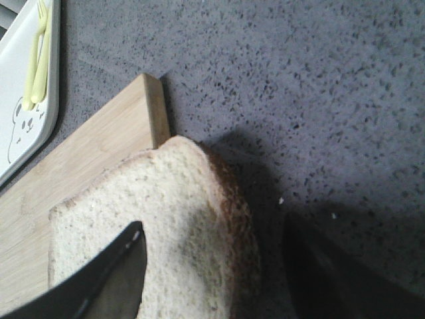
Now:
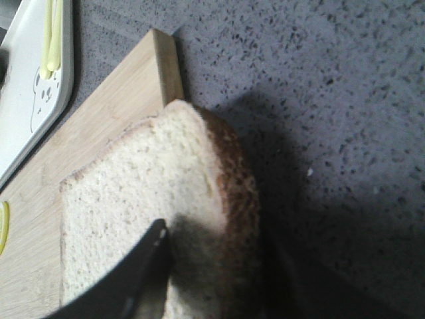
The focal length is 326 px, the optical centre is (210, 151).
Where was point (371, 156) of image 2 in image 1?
[330, 188]
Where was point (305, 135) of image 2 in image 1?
[277, 169]
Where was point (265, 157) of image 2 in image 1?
[244, 188]
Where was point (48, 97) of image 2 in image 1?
[29, 127]
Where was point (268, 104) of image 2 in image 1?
[246, 142]
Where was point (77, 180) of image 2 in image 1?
[68, 207]
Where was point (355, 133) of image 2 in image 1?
[317, 169]
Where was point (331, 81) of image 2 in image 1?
[297, 126]
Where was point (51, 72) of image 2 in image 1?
[34, 103]
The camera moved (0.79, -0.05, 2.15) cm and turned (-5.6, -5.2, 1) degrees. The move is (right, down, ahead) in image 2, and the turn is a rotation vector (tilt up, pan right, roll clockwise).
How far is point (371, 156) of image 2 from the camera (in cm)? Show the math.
Match in image 1: (330, 188)
Lens distortion: small
Corrected for the turn = (330, 188) rotated by (5.6, 5.2, -1) degrees = (364, 154)
Parallax in x = 364 - 371 = -7 px, too small to triangulate
Estimated depth ≈ 11.0 cm
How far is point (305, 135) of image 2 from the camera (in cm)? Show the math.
Match in image 1: (277, 169)
Lens distortion: small
Corrected for the turn = (277, 169) rotated by (5.6, 5.2, -1) degrees = (309, 136)
Parallax in x = 309 - 305 = 4 px, too small to triangulate
Estimated depth ≈ 12.9 cm
